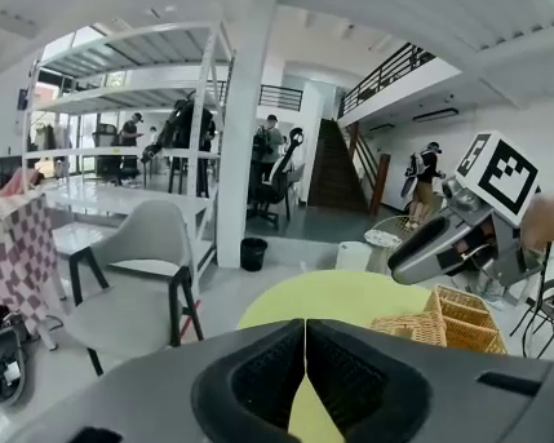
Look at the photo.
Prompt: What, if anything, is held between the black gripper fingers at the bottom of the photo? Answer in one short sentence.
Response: The gripper fingers are not holding anything.

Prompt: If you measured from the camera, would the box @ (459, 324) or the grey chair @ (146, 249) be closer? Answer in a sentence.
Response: Measured from the camera, the closer of the box @ (459, 324) and the grey chair @ (146, 249) is the box.

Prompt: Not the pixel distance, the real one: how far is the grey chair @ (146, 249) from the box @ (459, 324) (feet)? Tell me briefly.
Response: Straight-line distance, the grey chair @ (146, 249) to the box @ (459, 324): 3.6 feet.

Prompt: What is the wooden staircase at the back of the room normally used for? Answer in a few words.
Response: Walking between floors

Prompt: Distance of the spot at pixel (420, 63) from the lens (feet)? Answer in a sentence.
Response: The spot at pixel (420, 63) lies at roughly 7.7 feet from the camera.

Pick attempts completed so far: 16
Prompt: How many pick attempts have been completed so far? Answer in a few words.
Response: 16 pick attempts

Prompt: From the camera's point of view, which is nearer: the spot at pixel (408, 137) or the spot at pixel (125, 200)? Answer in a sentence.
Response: Of the spot at pixel (125, 200) and the spot at pixel (408, 137), the one nearer the lens is the spot at pixel (125, 200).

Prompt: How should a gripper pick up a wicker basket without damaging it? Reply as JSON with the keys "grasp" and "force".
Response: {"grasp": "pinch the rim from above", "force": "gentle"}

